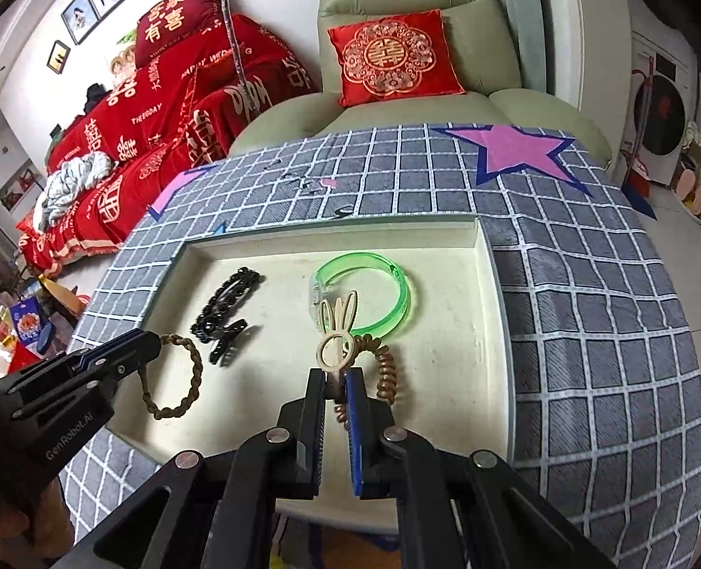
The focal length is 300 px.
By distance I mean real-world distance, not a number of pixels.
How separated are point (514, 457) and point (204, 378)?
0.24 metres

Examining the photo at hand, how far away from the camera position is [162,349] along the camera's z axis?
240mm

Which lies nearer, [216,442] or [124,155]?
[216,442]

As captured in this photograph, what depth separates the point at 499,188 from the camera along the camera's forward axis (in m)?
0.28

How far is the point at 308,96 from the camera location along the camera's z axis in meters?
0.86

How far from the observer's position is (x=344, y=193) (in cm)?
32.8

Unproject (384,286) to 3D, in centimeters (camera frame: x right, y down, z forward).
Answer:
(2.7, 0.2, 23.2)

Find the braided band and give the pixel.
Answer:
[173, 380]

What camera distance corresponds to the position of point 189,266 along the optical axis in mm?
288

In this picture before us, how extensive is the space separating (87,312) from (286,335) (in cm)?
37.0

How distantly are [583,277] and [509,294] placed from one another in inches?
3.20

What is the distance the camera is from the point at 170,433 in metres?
0.19

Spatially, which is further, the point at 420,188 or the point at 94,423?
the point at 420,188

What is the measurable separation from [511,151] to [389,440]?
403 millimetres

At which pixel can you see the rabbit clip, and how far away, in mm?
(335, 330), 137 mm

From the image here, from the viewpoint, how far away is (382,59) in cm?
75.8

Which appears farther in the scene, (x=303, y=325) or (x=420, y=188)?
(x=420, y=188)

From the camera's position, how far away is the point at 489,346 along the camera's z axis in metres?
0.18

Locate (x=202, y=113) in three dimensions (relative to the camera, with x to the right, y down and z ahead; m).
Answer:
(-0.467, -0.570, 0.757)
